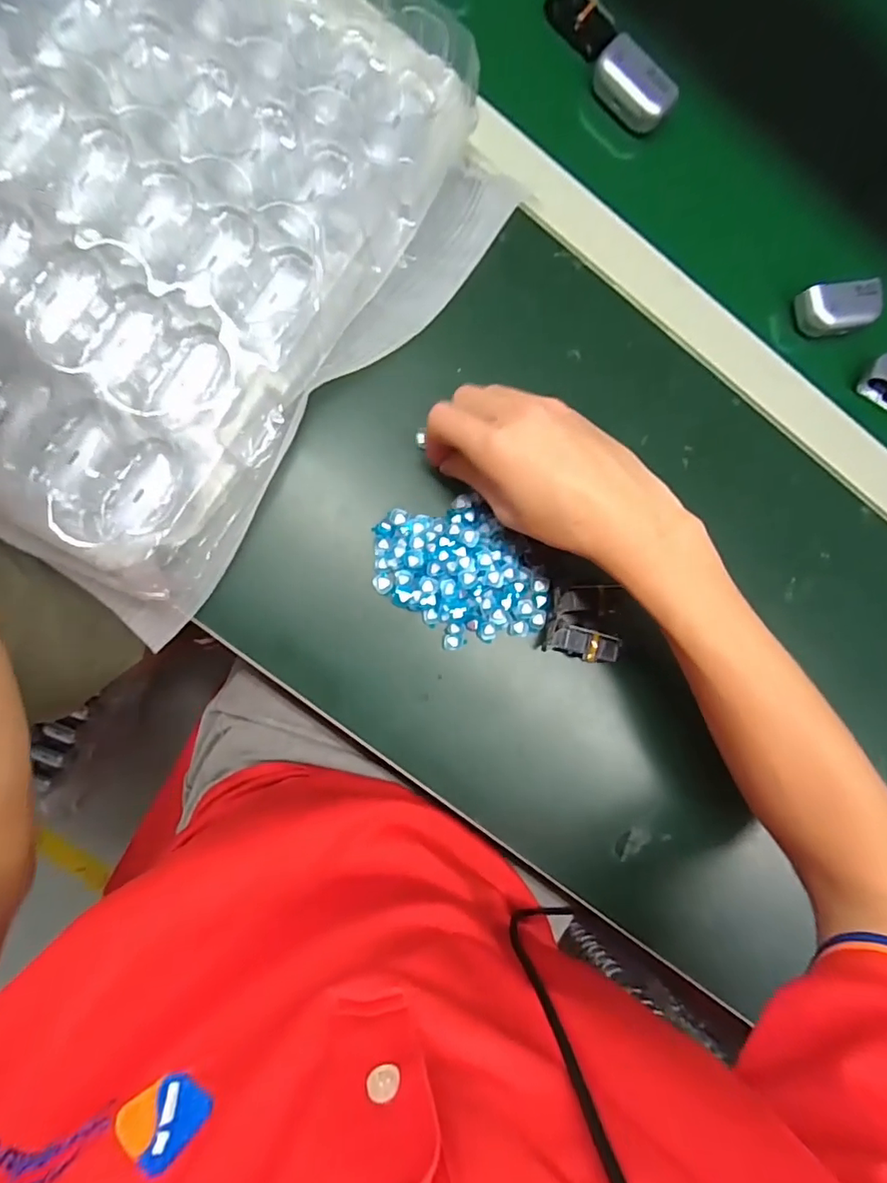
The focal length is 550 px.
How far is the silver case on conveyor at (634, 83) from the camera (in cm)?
38.0
